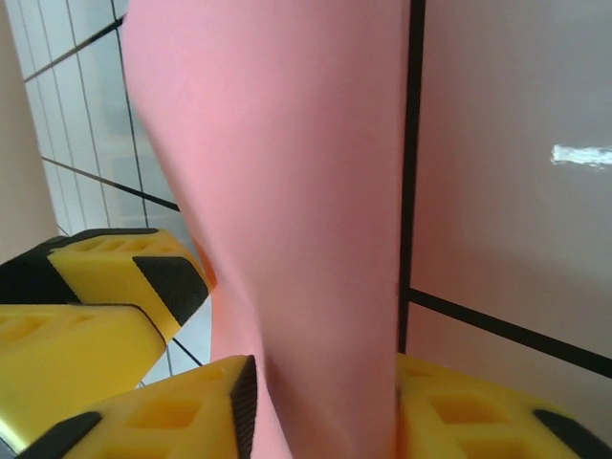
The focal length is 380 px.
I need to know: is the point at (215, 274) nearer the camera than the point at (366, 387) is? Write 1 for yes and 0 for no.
0
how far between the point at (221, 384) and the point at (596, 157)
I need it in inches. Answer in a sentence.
My estimate is 3.1 inches.
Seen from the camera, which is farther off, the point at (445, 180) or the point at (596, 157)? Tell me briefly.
The point at (445, 180), I'd say.
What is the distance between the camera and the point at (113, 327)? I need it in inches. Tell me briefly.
Estimated at 3.6 inches.
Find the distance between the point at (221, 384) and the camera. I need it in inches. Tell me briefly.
Depth: 2.9 inches.
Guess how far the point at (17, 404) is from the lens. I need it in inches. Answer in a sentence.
It's 3.3 inches away.
